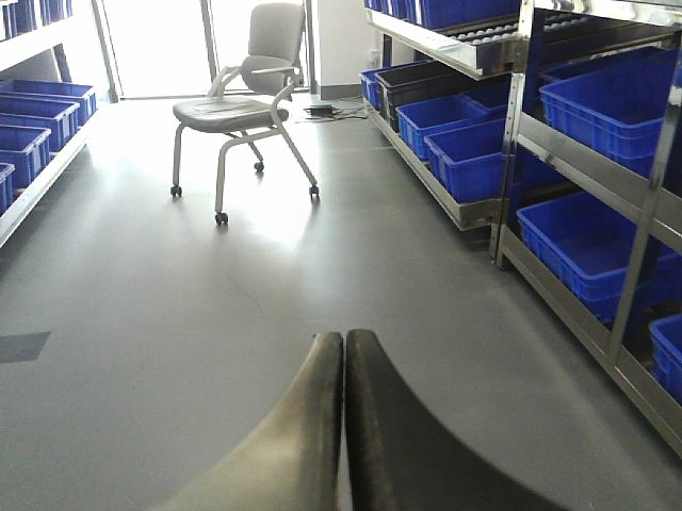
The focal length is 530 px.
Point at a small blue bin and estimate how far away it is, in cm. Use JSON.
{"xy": [666, 330], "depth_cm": 112.5}
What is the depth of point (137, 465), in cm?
121.4
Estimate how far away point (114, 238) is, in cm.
224.4
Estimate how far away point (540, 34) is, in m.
1.557
